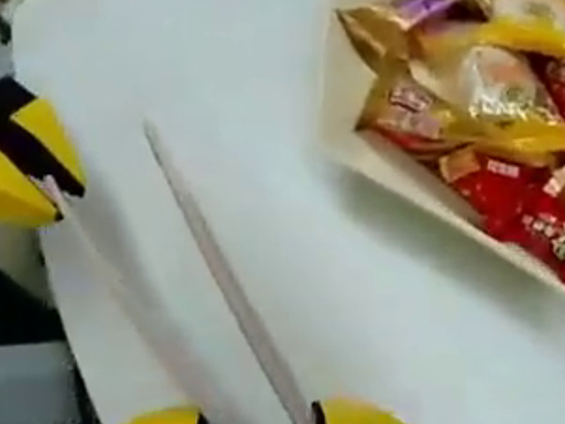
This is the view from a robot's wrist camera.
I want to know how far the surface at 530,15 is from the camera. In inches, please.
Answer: I'd estimate 4.7 inches.
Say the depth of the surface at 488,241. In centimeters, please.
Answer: 11.2 centimeters.
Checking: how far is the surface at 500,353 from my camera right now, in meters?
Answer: 0.125 meters or so.
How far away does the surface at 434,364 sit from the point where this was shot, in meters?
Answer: 0.131 meters.
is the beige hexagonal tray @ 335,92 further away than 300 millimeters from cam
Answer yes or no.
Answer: no
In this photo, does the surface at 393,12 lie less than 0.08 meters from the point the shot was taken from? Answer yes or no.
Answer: no
